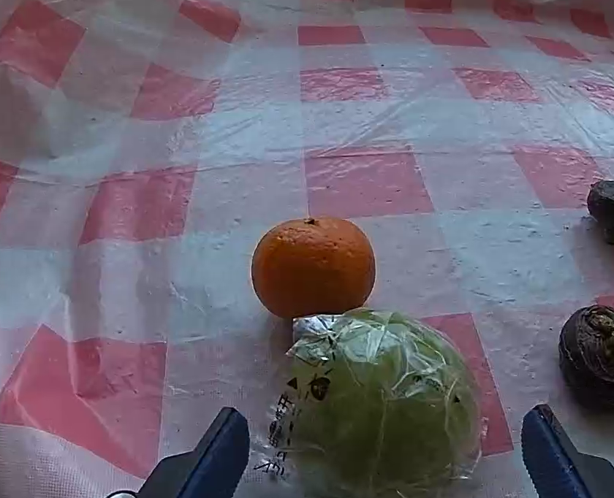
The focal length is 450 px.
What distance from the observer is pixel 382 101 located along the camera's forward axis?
0.276 metres

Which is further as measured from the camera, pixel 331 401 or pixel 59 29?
pixel 59 29

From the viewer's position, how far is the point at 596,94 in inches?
11.75

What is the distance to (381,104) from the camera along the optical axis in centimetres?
27.4

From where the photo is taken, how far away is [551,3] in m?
0.452

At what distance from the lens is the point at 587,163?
0.227m

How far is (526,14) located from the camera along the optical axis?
455mm

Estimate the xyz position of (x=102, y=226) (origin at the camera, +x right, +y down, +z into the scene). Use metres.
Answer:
(-0.102, -0.013, 0.208)

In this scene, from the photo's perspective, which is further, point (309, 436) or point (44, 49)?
point (44, 49)

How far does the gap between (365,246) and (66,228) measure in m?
0.155

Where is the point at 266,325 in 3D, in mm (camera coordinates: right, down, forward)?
(-15, 28, 164)

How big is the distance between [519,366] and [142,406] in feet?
0.437

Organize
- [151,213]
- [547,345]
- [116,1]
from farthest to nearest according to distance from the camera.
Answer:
[116,1] > [151,213] > [547,345]

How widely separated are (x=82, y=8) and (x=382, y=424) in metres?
0.321

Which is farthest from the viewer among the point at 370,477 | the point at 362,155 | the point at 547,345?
the point at 362,155

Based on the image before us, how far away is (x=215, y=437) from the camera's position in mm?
97

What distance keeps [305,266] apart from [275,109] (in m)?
0.166

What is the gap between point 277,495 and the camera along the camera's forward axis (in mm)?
119

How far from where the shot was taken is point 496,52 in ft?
1.138

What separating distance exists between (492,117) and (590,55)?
9.30 inches

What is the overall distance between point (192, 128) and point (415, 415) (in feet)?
0.734

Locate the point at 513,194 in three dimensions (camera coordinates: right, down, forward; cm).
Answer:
(10.1, -2.9, 20.7)

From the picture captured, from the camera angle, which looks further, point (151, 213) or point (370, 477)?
point (151, 213)
